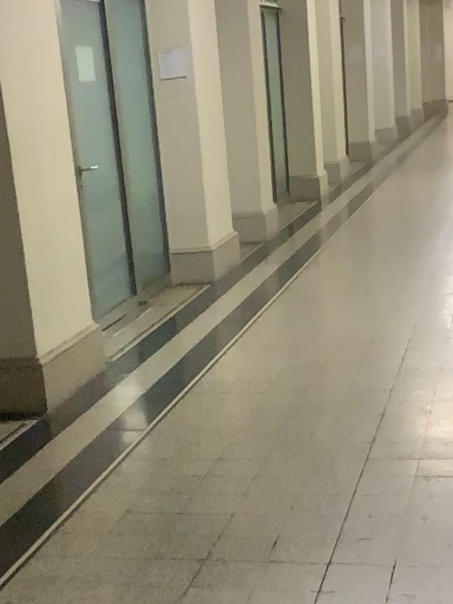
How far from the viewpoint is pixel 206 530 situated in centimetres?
388

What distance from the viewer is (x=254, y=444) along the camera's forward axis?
4704mm

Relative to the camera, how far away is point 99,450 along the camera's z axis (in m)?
4.81

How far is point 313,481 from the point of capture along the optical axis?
4223mm

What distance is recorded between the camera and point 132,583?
11.5ft

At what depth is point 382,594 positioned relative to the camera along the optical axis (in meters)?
3.27
